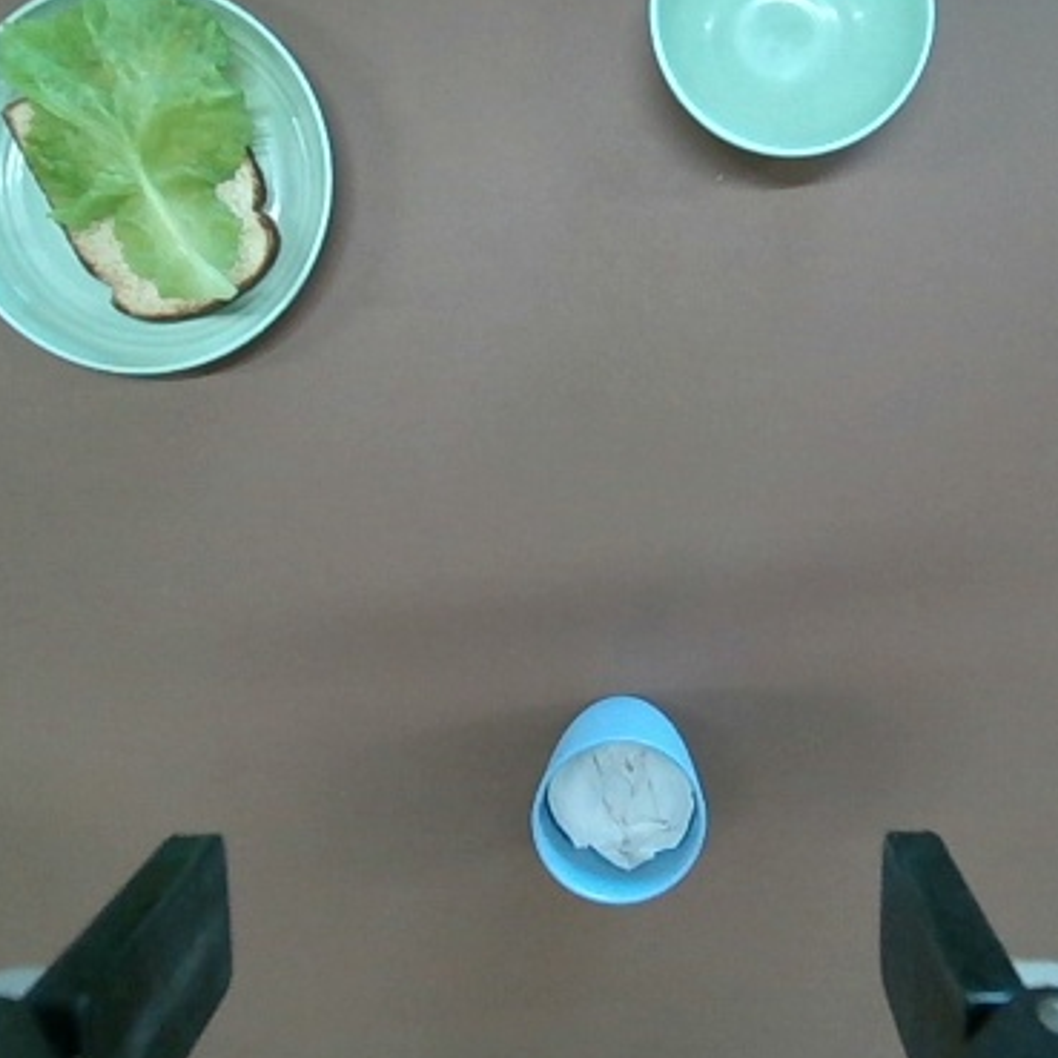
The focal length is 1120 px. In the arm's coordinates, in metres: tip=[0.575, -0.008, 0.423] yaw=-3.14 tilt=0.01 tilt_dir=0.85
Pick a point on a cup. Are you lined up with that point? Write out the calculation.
Cup: at (615, 718)
Going straight down, the gripper lands at: (618, 473)
Gap right in the picture ~ -0.002 m
Gap up in the picture ~ -0.112 m
Picture right, in the arm's axes = (cos(yaw), sin(yaw)) = (cos(-3.14), sin(-3.14)) = (-1.000, -0.002)
Picture up, in the arm's axes = (-sin(yaw), cos(yaw)) = (0.002, -1.000)
Move = gap right * picture right + gap up * picture up = -0.002 * (-1.000, -0.002) + (-0.112) * (0.002, -1.000) = (0.002, 0.112) m
Goal = tip + move = (0.575, -0.008) + (0.002, 0.112) = (0.577, 0.104) m
Length of the move = sqrt(0.002**2 + 0.112**2) = 0.112 m
Lined up (within 0.02 m)? 0.112 >= 0.02, so no
